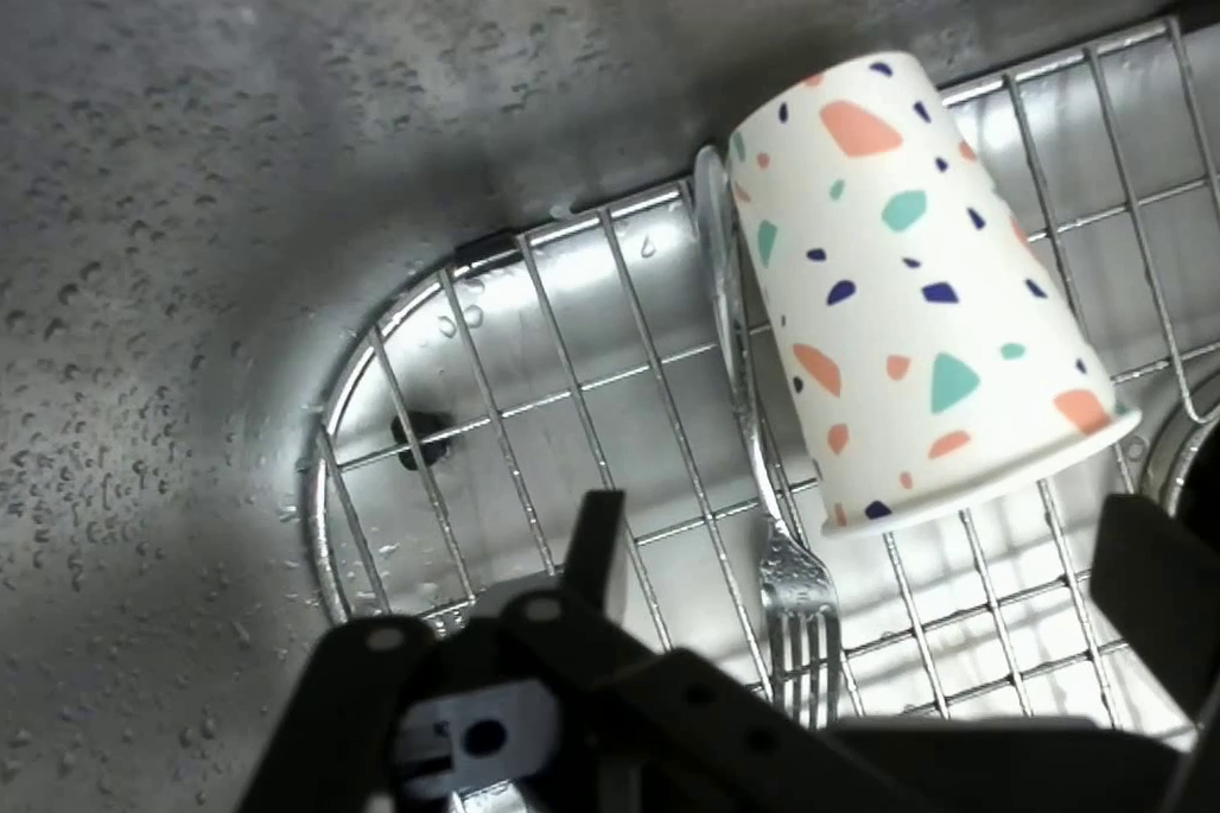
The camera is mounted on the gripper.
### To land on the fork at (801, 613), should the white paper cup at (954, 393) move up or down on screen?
down

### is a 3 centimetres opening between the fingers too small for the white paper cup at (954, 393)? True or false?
true

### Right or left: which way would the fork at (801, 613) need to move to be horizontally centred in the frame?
left

